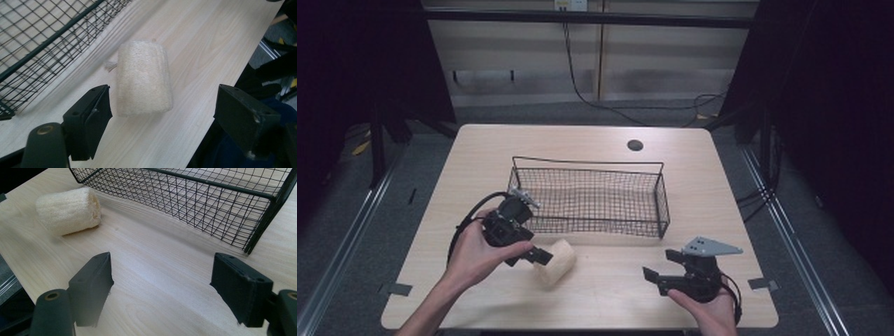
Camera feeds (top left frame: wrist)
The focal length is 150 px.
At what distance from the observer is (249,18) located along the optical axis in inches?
11.41

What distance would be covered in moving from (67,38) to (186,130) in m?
0.202

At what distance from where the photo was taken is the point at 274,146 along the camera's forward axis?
0.064 metres

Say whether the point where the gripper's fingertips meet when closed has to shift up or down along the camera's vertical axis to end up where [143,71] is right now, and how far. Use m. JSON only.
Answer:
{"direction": "up", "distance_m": 0.018}

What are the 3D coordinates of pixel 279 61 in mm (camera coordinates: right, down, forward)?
(362, -62, 414)

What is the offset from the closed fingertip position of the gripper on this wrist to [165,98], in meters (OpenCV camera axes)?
(0.007, 0.008, 0.036)

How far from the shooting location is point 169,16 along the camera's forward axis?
0.238 metres

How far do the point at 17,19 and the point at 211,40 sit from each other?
0.272 m

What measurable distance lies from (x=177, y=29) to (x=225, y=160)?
0.236 m

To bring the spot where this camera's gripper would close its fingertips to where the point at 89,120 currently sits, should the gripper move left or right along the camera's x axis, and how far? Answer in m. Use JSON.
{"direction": "left", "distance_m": 0.038}

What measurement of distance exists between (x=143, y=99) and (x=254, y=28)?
28.4 cm

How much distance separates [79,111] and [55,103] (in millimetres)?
133

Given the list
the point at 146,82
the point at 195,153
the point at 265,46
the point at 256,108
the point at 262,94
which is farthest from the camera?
the point at 265,46

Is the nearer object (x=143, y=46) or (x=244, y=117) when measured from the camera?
(x=244, y=117)

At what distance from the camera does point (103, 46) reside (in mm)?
201

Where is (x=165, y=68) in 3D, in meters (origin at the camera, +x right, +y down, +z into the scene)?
(0.018, -0.016, 0.161)

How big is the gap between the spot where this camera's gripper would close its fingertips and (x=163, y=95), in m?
0.036

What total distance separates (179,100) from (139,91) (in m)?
0.094

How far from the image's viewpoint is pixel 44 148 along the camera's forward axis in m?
0.053

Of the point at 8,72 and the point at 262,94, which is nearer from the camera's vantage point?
the point at 8,72

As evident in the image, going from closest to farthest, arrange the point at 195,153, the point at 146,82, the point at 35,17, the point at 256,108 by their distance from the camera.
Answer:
the point at 256,108, the point at 146,82, the point at 35,17, the point at 195,153

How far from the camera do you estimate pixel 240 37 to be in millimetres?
276

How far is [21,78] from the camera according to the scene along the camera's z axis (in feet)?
0.550

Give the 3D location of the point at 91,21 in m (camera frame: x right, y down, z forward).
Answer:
(-0.075, -0.083, 0.201)

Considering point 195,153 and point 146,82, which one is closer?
point 146,82

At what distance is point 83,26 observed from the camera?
0.197m

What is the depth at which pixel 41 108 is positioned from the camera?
17.0cm
